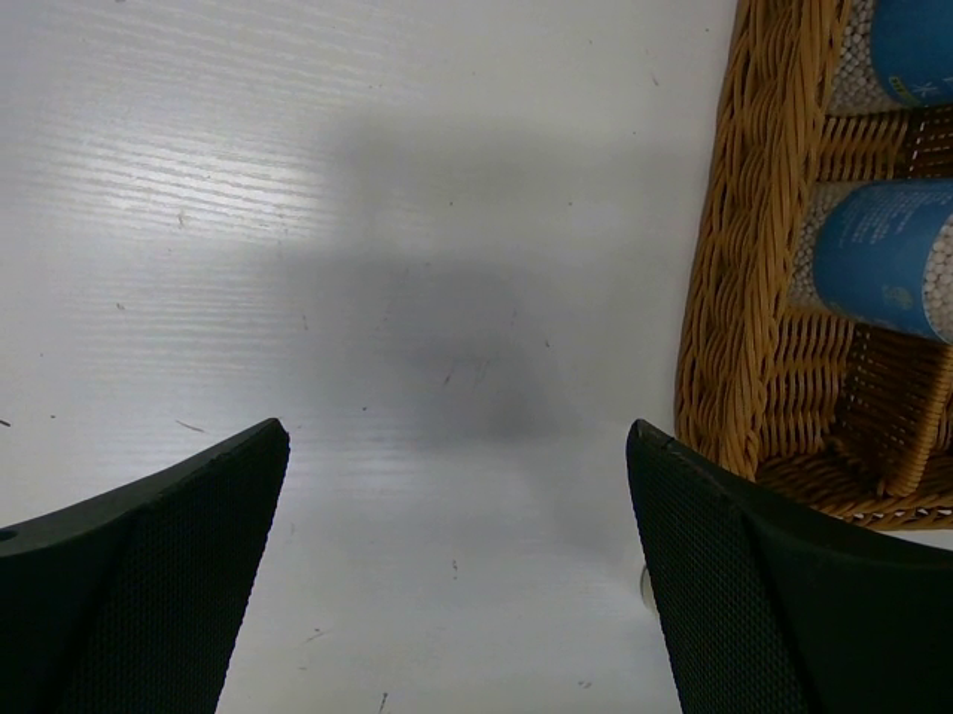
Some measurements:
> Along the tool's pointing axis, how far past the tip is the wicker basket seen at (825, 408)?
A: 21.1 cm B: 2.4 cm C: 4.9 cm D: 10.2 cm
D: 10.2 cm
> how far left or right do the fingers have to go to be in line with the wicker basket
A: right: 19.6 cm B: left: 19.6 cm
A: right: 19.6 cm
